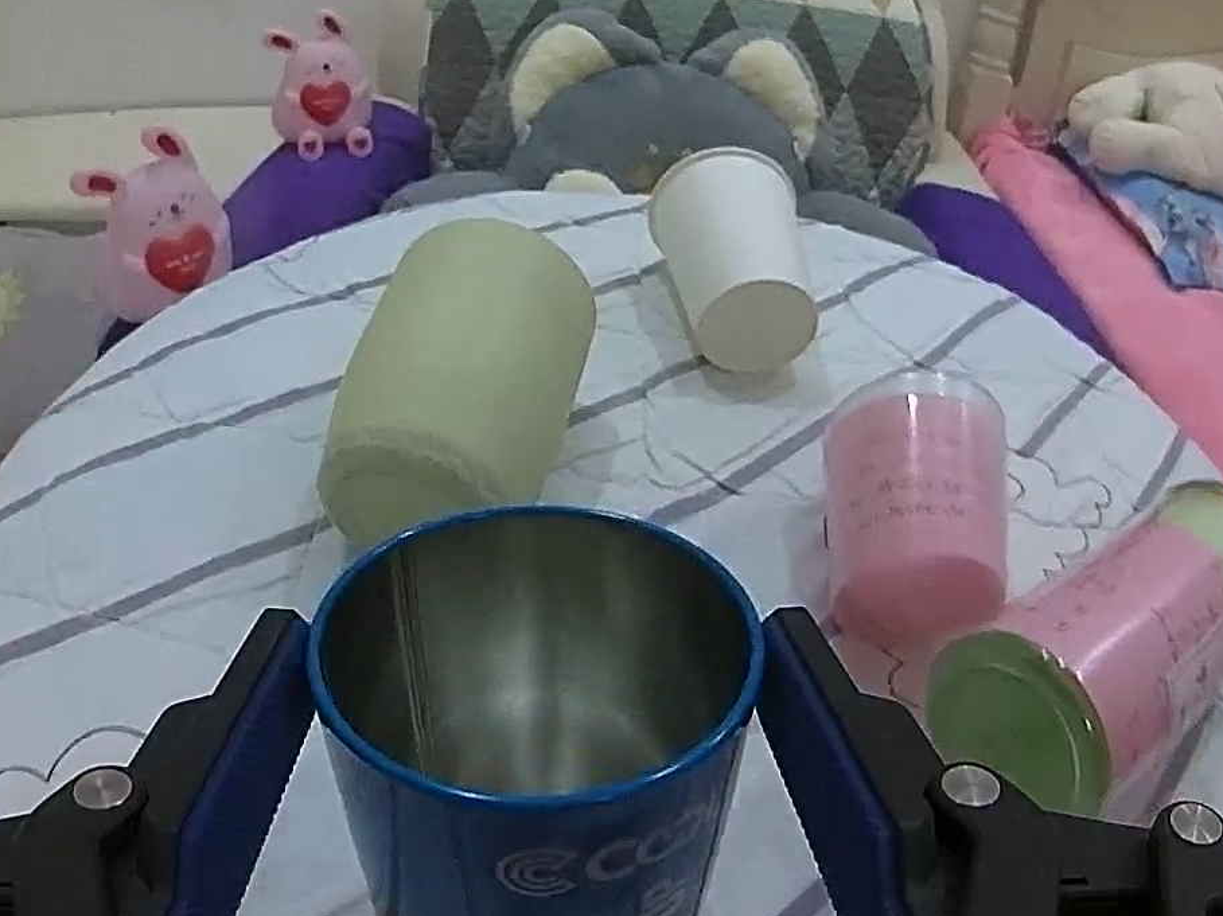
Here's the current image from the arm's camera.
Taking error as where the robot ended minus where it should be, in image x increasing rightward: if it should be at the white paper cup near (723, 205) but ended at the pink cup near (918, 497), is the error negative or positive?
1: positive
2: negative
1: positive
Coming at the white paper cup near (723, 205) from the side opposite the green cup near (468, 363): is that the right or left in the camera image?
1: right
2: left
1: right
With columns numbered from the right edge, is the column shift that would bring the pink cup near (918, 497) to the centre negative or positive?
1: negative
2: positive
2: positive
